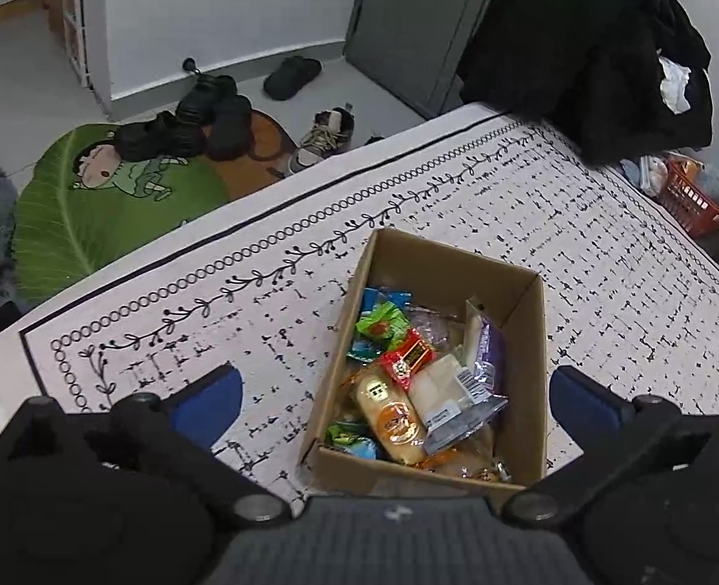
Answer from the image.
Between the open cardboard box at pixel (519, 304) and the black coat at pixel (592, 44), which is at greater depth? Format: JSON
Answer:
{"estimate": "black coat"}
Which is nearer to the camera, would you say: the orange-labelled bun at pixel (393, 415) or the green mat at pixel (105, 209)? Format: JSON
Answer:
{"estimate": "orange-labelled bun"}
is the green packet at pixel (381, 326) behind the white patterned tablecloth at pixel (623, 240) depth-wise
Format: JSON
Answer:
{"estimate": false}
